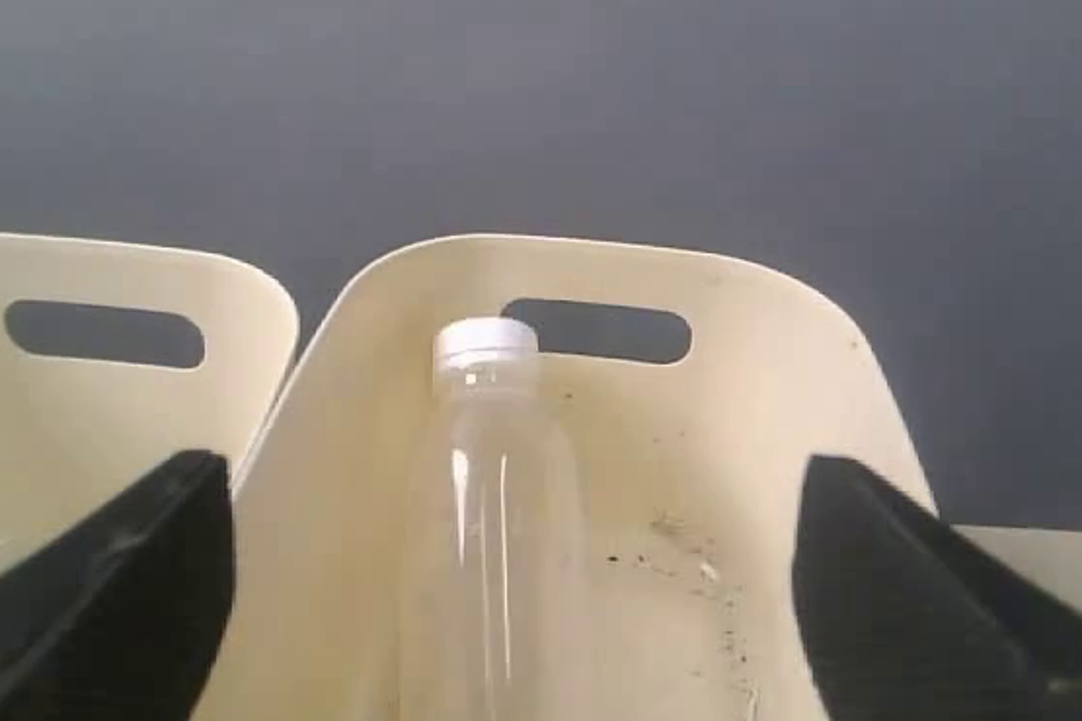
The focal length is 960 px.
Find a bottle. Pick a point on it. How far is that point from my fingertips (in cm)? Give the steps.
Where the fingertips would meet: pixel (520, 518), depth ≈ 12.0 cm
Bottle: pixel (496, 653), depth ≈ 36.9 cm
Ahead = object depth − fingertip depth = 36.9 − 12.0 = 24.9 cm
Right of the fingertips ≈ -1.1 cm
Down from the fingertips ≈ 11.7 cm
Straight-line distance = √(ahead² + right² + down²) = √(24.9² + (-1.1)² + 11.7²) = 27.5 cm
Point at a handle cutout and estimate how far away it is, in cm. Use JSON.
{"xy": [49, 328], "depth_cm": 39.7}
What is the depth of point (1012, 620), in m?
0.08
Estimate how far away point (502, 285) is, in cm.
36.9
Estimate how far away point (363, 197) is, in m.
0.68
